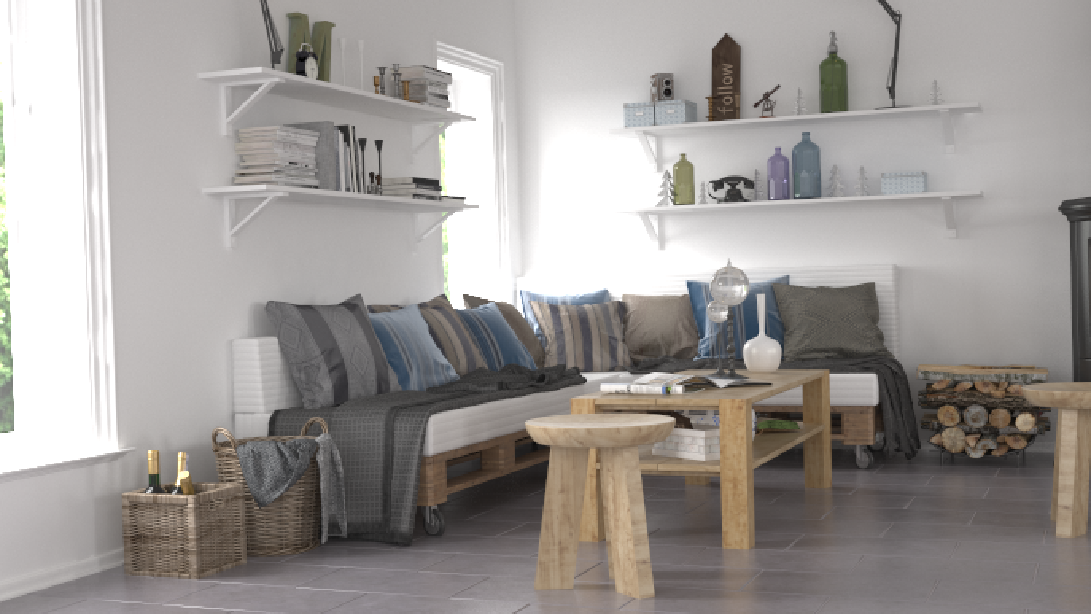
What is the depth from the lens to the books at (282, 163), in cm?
534.5
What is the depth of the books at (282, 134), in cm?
532.8
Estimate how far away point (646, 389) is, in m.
4.892
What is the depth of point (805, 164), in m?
6.929
